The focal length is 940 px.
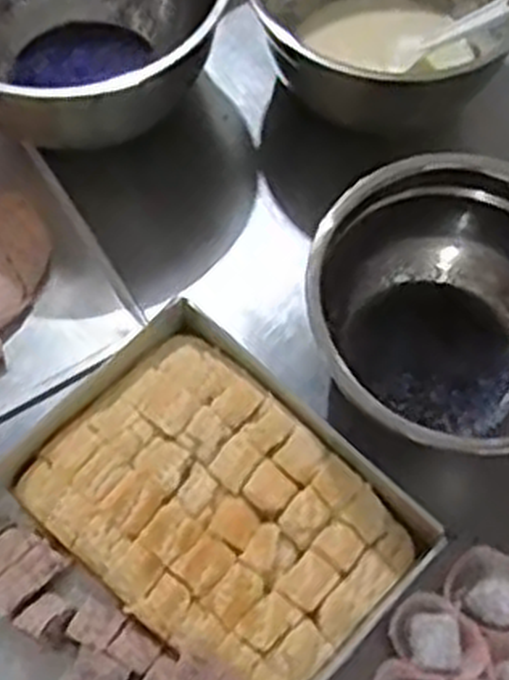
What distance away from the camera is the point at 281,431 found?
553 millimetres

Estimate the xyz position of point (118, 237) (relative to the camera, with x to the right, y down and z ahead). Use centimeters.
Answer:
(-9.9, -7.4, 68.5)

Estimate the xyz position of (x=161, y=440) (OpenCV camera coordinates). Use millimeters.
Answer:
(-54, 59, 548)

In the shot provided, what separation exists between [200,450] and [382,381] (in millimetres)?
127

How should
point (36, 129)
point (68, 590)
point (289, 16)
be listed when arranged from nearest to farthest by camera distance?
point (68, 590) < point (36, 129) < point (289, 16)

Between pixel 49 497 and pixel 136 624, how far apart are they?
88 millimetres

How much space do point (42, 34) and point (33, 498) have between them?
353 millimetres

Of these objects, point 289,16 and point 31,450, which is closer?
point 31,450

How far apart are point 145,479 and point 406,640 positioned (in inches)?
6.73

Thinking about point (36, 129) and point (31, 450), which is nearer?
point (31, 450)

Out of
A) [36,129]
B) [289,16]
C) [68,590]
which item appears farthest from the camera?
[289,16]

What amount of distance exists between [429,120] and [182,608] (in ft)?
1.20

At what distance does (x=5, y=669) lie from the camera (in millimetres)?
523

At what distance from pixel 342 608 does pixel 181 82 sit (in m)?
0.35

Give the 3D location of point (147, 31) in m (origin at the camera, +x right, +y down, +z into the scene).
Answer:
(-0.078, -0.222, 0.692)

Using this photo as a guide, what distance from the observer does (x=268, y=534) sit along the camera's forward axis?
527 millimetres

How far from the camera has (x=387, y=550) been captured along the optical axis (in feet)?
1.77

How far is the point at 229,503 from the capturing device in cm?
53.4

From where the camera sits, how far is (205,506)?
531mm

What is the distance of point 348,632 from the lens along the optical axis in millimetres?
514

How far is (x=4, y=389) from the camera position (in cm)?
58.8

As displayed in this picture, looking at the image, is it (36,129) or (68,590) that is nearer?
(68,590)

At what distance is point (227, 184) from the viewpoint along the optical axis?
0.69 meters
